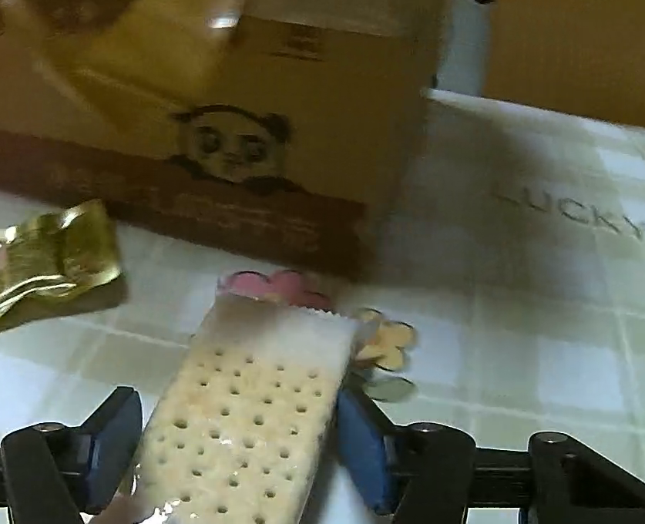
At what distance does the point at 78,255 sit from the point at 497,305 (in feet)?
0.579

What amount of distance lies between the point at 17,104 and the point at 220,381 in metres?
0.178

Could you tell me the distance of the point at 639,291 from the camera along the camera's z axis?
0.245m

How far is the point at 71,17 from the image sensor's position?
190 millimetres

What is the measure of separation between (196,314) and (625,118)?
48.0cm

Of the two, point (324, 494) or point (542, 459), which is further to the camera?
point (324, 494)

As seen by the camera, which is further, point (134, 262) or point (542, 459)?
point (134, 262)

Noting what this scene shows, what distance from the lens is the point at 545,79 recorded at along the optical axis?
21.20 inches

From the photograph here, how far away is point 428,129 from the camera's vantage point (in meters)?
0.350

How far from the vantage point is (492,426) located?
18.6cm

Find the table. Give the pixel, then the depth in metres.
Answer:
[574, 346], 0.216 metres

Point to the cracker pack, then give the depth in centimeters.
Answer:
(246, 446), 12.9 centimeters

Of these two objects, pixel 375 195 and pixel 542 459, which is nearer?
pixel 542 459

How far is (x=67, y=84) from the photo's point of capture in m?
0.213

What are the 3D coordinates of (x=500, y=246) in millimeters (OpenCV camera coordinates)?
(84, -7, 263)

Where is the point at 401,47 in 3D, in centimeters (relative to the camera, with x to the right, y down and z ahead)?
(2.7, -6.9, 17.6)

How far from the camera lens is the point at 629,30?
455 millimetres

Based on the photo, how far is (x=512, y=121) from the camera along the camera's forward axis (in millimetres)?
375

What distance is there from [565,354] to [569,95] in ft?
1.334
